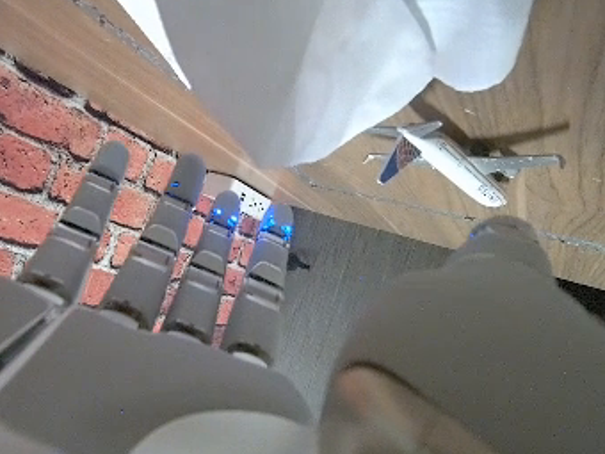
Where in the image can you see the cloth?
[299, 13]

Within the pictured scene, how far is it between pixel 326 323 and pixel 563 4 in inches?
76.43

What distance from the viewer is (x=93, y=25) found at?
0.277 m

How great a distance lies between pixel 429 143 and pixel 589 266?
0.341 m

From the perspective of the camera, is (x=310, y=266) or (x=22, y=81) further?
(x=310, y=266)

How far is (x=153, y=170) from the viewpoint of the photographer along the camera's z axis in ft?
2.128

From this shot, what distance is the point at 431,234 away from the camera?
615 mm

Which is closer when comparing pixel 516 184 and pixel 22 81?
pixel 516 184

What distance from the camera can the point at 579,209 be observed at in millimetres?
347

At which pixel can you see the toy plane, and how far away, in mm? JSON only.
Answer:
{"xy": [458, 161], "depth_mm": 280}

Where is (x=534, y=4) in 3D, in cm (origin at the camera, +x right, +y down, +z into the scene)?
(7.9, -7.2, 16.4)

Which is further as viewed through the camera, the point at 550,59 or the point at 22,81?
the point at 22,81

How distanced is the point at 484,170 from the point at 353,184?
0.210 m

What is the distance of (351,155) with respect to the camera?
39.6 cm

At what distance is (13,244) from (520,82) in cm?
55.9

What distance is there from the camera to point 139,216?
0.645m

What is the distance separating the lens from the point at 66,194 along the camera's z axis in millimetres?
521

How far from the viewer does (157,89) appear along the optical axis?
1.243 feet

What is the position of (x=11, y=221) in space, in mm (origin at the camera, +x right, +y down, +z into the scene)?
(-388, -7, 461)
